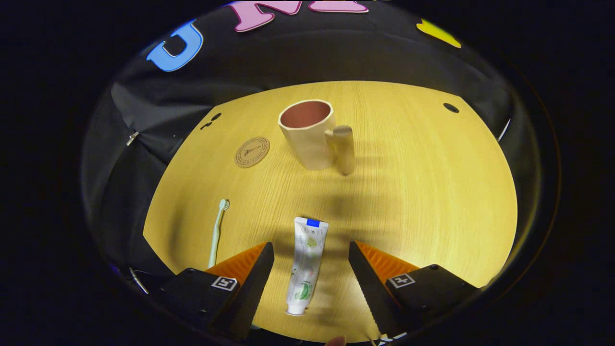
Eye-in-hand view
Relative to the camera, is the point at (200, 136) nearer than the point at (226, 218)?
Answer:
nope
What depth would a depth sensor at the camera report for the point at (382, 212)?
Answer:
18.3 cm
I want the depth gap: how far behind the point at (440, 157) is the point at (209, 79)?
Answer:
21.2 cm
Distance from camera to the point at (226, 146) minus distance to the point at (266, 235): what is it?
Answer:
16.4 cm
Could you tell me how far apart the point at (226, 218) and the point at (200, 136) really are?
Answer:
46.1 cm
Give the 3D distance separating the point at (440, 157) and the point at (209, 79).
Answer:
79.1 cm
